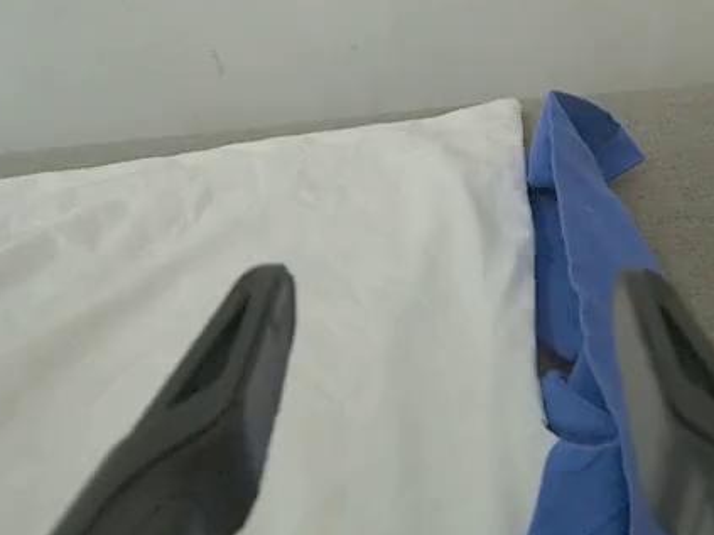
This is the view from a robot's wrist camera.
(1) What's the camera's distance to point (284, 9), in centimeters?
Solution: That's 61.0 centimeters.
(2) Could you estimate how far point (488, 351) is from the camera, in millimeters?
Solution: Roughly 297 millimeters.
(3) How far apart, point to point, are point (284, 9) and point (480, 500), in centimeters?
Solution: Somewhere around 44.7 centimeters.
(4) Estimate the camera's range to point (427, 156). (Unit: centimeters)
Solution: About 42.0 centimeters from the camera.
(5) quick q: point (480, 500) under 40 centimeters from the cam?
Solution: yep
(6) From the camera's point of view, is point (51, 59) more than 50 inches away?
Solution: nope
